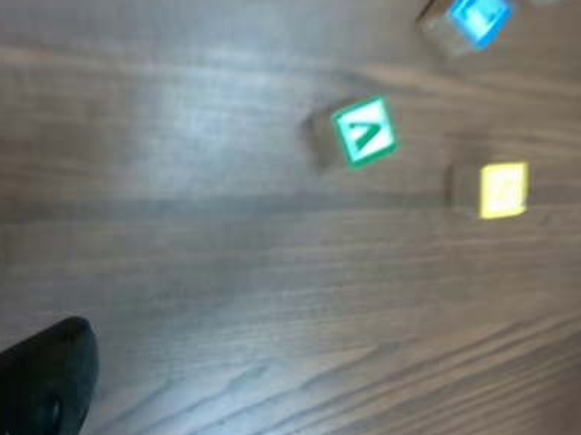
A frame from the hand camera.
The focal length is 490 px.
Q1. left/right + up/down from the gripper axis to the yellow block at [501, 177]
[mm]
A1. Move the gripper 88 mm right and 51 mm down.

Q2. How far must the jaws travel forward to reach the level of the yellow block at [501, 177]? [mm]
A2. Approx. 174 mm.

